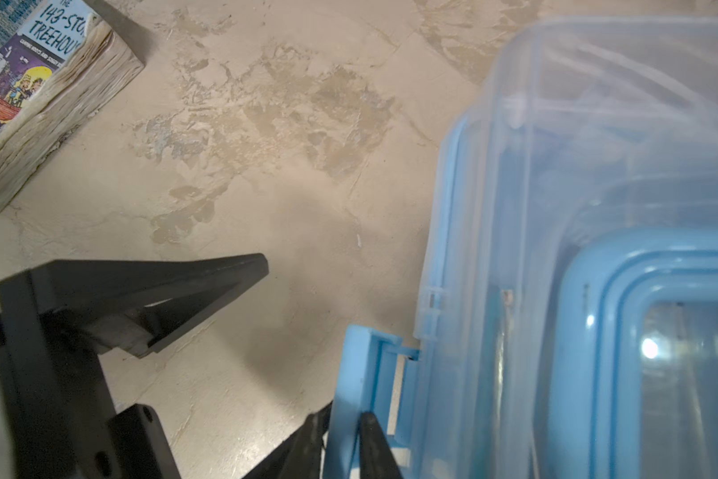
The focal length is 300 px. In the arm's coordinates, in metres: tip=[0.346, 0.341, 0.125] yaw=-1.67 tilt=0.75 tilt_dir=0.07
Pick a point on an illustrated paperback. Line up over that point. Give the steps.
Illustrated paperback: at (20, 101)
Where the gripper would land: (338, 435)
Offset right in the picture: about -0.299 m
Offset up in the picture: about 0.228 m
Picture right, in the arm's axes = (cos(yaw), sin(yaw)) = (cos(-1.67), sin(-1.67)) = (-0.099, -0.995)
Picture up, in the arm's axes = (-sin(yaw), cos(yaw)) = (0.995, -0.099)
Move = offset right * picture right + offset up * picture up = -0.299 * (-0.099, -0.995) + 0.228 * (0.995, -0.099) = (0.256, 0.275) m
New position = tip + move = (0.346, 0.341) + (0.256, 0.275) = (0.602, 0.616) m
Distance to move = sqrt(0.256^2 + 0.275^2) = 0.376 m
Lined up before moving (within 0.02 m)? 0.376 >= 0.02, so no
